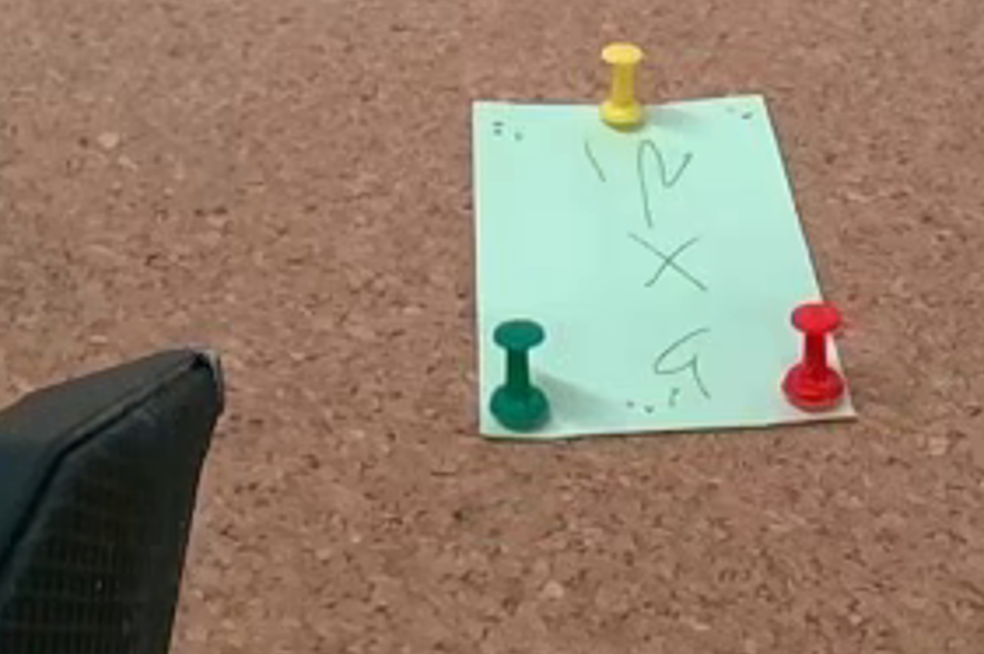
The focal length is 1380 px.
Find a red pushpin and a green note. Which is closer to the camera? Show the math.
Red pushpin: pixel (817, 358), depth ≈ 18.5 cm
Green note: pixel (656, 271), depth ≈ 20.6 cm
Depths: 18.5 < 20.6
Closer: red pushpin
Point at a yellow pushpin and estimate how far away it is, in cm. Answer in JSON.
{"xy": [618, 85], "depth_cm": 23.1}
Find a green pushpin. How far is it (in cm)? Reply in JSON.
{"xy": [516, 389], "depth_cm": 18.3}
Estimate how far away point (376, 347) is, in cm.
19.4
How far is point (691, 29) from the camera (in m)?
0.257
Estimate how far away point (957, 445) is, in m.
0.181
